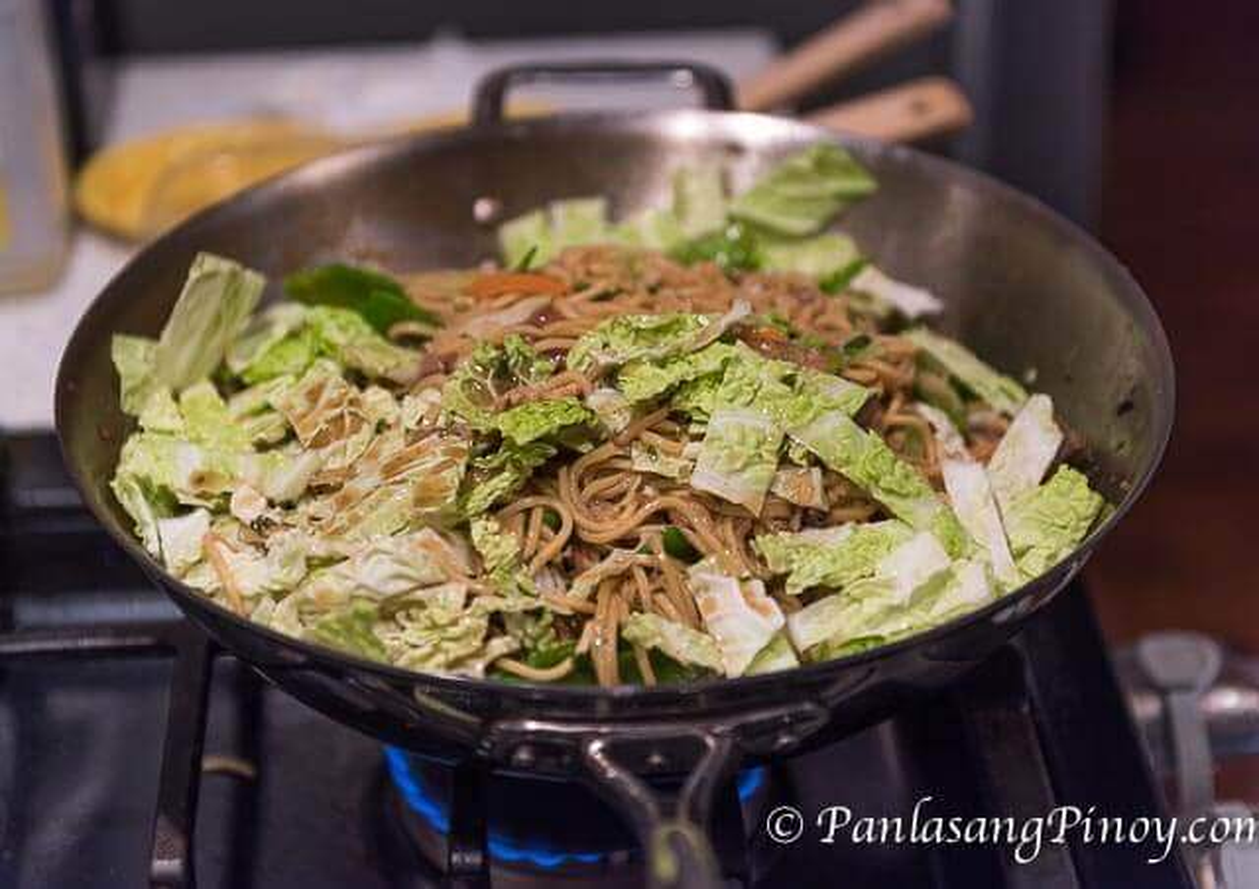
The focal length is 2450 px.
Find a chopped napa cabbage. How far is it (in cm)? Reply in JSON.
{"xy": [840, 439], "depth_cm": 72.2}
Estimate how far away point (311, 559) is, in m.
0.703
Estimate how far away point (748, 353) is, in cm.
73.8
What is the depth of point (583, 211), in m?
0.865
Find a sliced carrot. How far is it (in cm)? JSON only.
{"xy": [514, 284], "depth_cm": 80.2}
